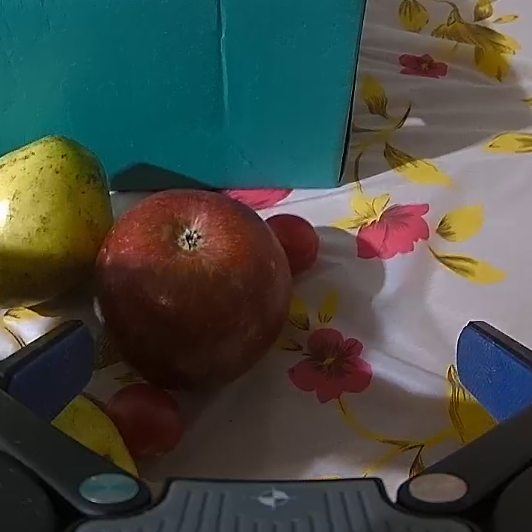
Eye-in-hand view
Input: If a bug swapped left and right in a detector, which object would it wrongly call the left one, the dark red apple at <193, 277> or the yellow-green pear at <39, 210>?
[1] the yellow-green pear [2] the dark red apple
Output: [2]
Input: Which of the dark red apple at <193, 277> or the yellow-green pear at <39, 210> would a right-to-left scan of the image pass over first?
[1] the yellow-green pear [2] the dark red apple
Output: [2]
